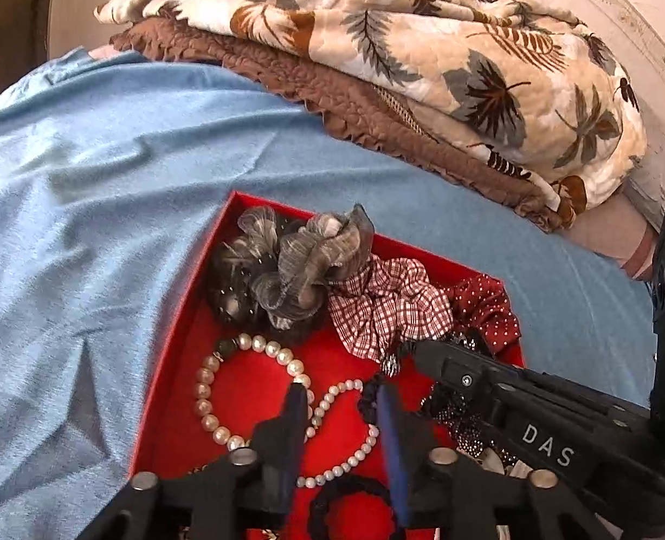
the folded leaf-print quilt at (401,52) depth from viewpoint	33 cm
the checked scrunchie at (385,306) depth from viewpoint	20 cm
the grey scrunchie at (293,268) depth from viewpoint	16 cm
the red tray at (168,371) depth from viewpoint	14 cm
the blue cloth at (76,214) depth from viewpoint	19 cm
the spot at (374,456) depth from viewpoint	17 cm
